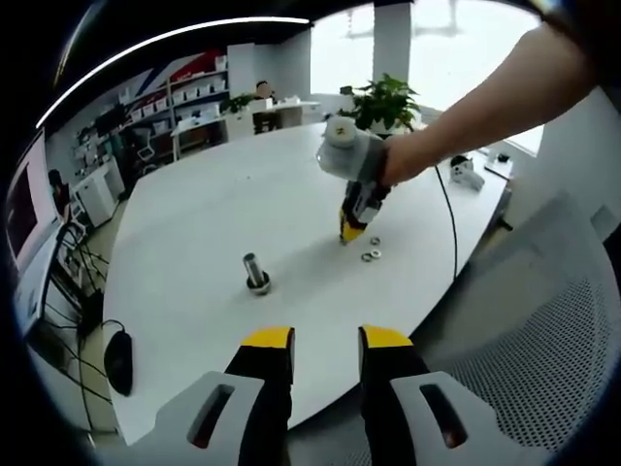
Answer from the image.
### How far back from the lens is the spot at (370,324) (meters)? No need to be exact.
approximately 0.25 m

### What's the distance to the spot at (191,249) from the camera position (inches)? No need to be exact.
approximately 14 in

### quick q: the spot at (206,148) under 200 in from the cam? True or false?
true

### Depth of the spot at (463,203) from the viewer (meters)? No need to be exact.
approximately 0.50 m

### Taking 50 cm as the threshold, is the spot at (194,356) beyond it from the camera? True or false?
false

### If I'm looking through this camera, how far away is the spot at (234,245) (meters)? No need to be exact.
approximately 0.37 m

